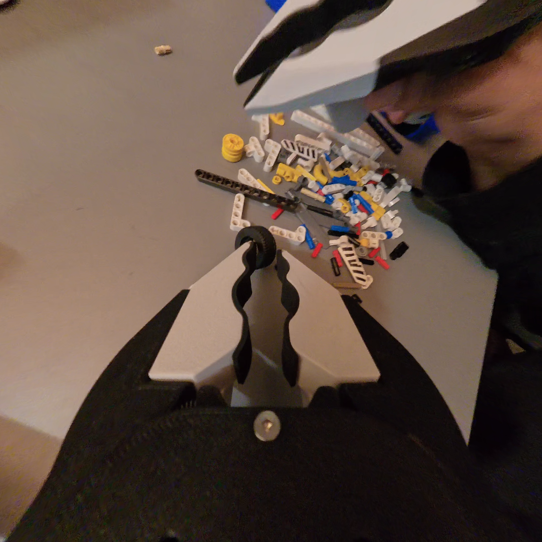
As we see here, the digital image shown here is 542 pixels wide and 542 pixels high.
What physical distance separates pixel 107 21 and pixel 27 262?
247mm

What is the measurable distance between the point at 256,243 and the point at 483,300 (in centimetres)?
25.3

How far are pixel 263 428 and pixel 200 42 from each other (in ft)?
1.149

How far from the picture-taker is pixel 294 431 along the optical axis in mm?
49

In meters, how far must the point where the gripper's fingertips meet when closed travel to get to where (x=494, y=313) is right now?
0.339

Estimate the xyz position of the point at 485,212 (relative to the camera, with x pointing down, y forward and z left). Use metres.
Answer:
(-0.052, 0.200, -0.188)

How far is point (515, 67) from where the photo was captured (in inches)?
4.64

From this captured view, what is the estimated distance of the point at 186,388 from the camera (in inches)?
2.41

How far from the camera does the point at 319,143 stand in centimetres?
23.5

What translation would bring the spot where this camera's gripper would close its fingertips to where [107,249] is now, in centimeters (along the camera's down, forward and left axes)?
(0.0, 0.3, 11.2)

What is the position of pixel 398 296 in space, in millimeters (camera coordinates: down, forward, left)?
(23, 210, -118)

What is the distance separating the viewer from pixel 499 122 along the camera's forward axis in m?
0.140

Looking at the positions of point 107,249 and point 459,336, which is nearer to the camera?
point 107,249

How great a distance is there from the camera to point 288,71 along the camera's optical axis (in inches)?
4.23

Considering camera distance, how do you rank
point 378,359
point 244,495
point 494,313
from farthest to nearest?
point 494,313 > point 378,359 > point 244,495

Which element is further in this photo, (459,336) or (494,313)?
(494,313)

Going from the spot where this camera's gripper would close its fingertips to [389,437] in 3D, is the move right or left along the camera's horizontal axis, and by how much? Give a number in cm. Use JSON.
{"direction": "right", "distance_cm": 2.5}

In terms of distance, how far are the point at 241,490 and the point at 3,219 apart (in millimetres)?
207

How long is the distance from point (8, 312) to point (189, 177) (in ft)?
0.474

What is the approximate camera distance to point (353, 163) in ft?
0.789

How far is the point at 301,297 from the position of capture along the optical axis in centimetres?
9.4

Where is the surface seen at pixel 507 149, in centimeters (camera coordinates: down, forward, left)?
(-8.6, 16.0, -16.7)

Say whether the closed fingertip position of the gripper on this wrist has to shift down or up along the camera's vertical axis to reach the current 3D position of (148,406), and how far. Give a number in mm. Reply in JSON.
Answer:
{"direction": "down", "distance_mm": 48}

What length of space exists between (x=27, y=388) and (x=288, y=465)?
15.9 cm

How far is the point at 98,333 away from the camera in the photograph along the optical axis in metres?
0.140

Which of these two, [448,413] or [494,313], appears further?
[494,313]

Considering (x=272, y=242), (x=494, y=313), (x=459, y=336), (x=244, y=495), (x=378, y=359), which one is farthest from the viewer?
(x=494, y=313)
